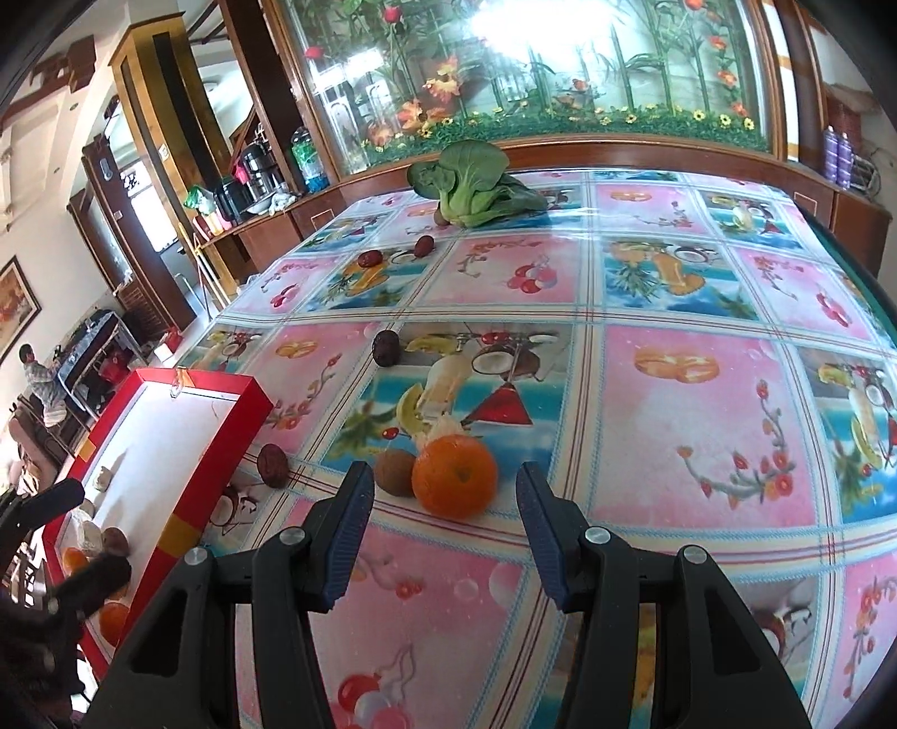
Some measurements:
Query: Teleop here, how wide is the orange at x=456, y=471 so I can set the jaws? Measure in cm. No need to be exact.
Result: ~3 cm
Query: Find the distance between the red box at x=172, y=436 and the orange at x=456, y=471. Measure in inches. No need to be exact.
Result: ~11 in
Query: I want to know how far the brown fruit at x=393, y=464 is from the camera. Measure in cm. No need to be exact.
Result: ~15 cm
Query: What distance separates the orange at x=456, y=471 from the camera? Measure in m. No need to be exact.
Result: ~0.13 m
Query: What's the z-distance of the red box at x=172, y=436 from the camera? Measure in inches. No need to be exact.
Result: ~9 in
